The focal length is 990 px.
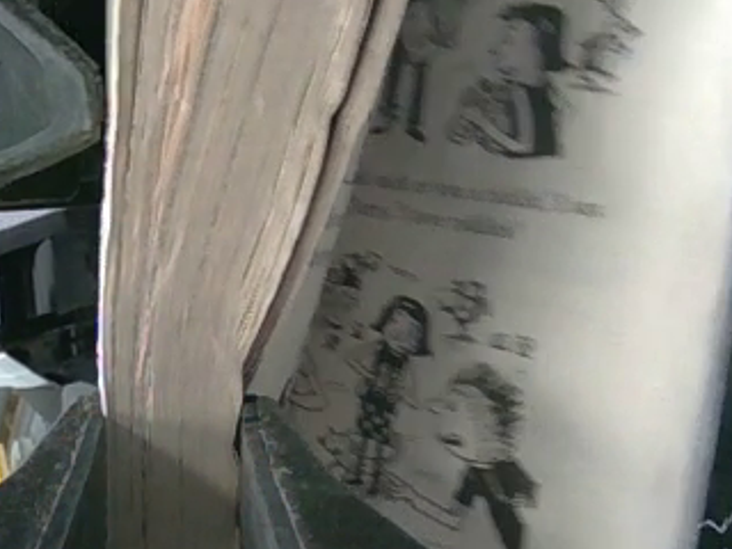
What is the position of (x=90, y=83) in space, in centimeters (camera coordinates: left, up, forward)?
(5.3, 3.7, 18.5)

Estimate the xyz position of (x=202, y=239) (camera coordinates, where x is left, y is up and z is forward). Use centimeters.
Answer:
(2.2, 0.5, 13.2)

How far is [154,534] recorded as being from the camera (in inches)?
5.25

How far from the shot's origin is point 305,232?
0.14 m

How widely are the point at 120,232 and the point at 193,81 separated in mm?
22

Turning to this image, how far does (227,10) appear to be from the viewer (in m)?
0.12

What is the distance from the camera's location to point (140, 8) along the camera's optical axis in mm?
126

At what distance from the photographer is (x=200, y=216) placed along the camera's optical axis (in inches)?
5.17

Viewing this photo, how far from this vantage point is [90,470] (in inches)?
4.39

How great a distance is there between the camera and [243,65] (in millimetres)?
127

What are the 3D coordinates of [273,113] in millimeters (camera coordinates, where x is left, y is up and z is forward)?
(12, 21, 129)

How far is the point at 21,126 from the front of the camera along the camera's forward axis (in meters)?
0.20

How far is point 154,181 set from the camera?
0.424 ft
